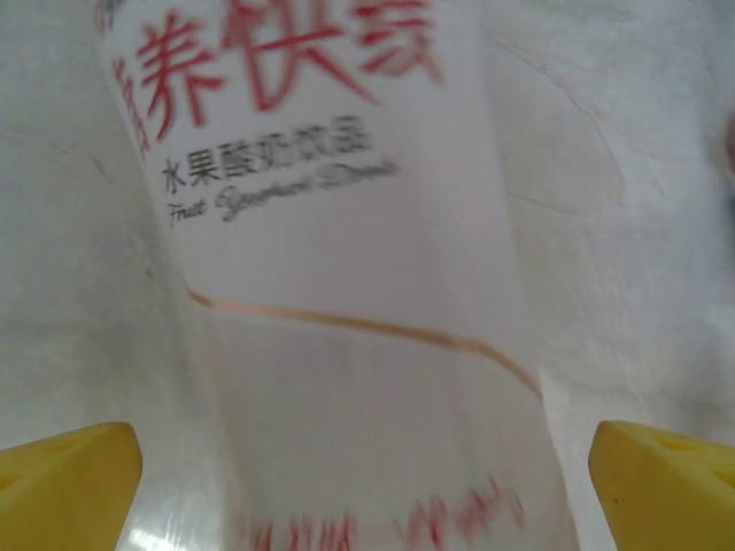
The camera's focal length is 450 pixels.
Is point (129, 411) less than 0.22 meters out from the lens? yep
Is point (605, 460) less than 0.2 meters out from the lens? yep
Is point (67, 126) less than 0.07 meters out from the lens? nope
Is point (538, 278) less than 0.1 meters out from the lens? nope
Is point (691, 404) less than 0.11 meters out from the lens? nope
Is point (70, 519) less than 0.14 meters out from the lens? yep
Distance of point (613, 47) from camera < 0.1 meters? nope
Distance between point (605, 460) and point (691, 404) please
Report lengths in metres. Reply in plain English. From point (605, 460) to point (691, 404) it is 0.101 meters.
